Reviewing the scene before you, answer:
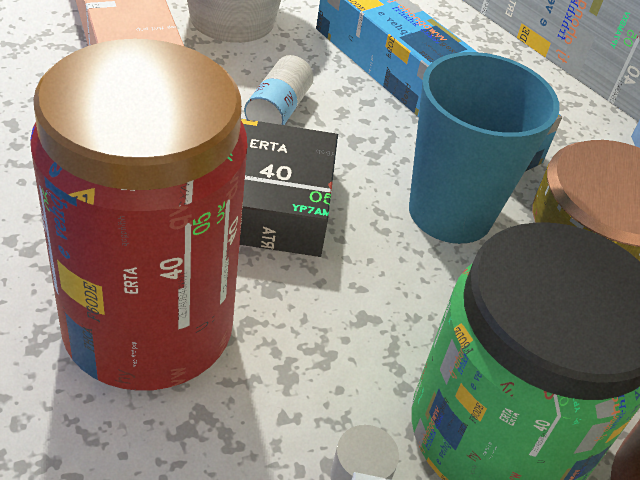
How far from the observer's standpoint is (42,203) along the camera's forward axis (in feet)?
1.004

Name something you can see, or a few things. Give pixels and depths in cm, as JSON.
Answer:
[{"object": "jar", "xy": [533, 358], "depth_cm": 28.3}]

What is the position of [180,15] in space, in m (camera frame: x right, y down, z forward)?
(-0.098, -0.157, 0.580)

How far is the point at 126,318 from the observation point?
0.326m

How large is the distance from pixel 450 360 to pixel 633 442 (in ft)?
0.325

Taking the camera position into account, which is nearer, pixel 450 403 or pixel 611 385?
pixel 611 385

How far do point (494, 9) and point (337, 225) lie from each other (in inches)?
10.33

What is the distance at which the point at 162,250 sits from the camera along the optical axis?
0.300 meters

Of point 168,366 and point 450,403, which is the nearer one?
point 450,403

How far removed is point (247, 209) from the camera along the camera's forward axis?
1.368ft

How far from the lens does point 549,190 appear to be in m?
0.454

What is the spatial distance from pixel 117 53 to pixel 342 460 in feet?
0.596

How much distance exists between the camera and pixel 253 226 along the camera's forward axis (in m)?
0.425

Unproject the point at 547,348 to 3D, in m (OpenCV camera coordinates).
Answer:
(0.078, 0.037, 0.286)

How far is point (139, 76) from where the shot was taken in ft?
0.991

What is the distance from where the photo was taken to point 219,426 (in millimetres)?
362

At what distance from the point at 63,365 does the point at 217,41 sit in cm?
27.4

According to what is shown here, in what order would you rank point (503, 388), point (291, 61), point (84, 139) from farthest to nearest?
point (291, 61) → point (503, 388) → point (84, 139)
